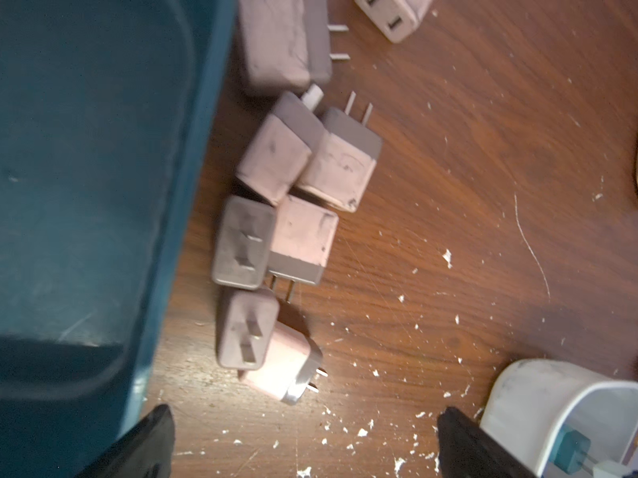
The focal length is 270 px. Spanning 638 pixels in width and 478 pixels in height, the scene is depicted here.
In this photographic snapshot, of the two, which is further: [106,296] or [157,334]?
[106,296]

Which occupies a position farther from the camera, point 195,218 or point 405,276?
point 405,276

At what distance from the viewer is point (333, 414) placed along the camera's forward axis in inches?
9.02

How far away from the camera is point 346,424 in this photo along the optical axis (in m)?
0.237

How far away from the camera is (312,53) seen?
14.3cm

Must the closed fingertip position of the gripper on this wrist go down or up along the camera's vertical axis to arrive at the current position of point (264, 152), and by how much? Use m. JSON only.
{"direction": "up", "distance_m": 0.093}

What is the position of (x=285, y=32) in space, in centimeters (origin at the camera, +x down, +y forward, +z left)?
(-9.6, 13.6, 1.7)

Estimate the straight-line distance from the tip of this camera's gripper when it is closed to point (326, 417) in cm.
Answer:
16.2

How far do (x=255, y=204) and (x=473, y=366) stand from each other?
29.1 centimetres

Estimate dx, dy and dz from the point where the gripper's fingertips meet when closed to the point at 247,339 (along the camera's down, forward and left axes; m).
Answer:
(-0.005, 0.044, 0.031)

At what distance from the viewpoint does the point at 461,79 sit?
0.696 feet

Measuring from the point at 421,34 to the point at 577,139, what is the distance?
19.6cm

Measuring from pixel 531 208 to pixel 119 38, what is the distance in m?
0.339

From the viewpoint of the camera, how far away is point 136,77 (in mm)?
136

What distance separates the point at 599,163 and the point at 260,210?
35.8 cm

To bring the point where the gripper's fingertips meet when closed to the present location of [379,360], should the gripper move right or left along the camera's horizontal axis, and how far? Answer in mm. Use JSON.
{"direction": "right", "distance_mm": 59}

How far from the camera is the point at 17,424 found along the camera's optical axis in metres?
0.124

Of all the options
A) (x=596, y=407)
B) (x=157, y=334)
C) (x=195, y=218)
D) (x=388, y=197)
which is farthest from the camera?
(x=596, y=407)

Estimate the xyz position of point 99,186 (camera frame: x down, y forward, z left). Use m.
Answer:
(-0.026, 0.137, 0.118)

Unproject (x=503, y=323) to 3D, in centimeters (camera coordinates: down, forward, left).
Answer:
(8.4, 29.4, -19.3)

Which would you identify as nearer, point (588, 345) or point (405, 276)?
point (405, 276)

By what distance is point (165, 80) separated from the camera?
0.141 meters

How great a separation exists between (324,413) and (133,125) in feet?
0.781

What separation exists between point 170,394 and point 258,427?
73 mm

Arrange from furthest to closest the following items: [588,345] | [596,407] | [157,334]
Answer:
[588,345]
[596,407]
[157,334]

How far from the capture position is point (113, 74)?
0.433ft

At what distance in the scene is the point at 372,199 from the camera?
0.202 meters
